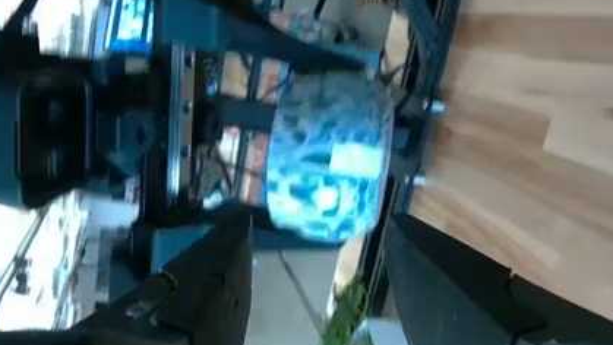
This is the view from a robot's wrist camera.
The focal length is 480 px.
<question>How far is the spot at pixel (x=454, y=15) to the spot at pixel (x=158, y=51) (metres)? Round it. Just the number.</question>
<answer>0.54</answer>
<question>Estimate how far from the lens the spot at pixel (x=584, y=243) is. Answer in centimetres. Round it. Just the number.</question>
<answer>44</answer>
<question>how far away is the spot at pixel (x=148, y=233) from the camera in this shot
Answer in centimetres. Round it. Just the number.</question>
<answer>20</answer>
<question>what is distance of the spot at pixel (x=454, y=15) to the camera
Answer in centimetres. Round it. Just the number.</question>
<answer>64</answer>
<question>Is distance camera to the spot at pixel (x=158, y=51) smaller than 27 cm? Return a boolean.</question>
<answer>True</answer>
